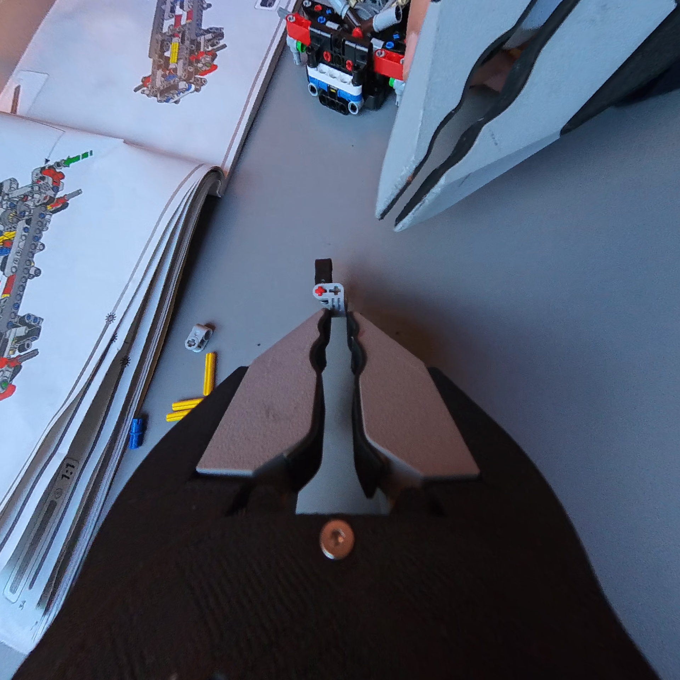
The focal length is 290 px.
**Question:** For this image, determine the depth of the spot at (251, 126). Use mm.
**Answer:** 198 millimeters

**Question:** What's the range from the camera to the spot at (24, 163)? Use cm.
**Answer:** 17.3 centimeters

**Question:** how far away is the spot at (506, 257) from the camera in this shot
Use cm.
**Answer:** 16.6 centimeters

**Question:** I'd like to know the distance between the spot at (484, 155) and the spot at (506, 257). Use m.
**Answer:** 0.077 meters

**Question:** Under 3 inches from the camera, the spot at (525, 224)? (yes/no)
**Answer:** No

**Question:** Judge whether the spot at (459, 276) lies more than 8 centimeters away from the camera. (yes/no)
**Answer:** Yes

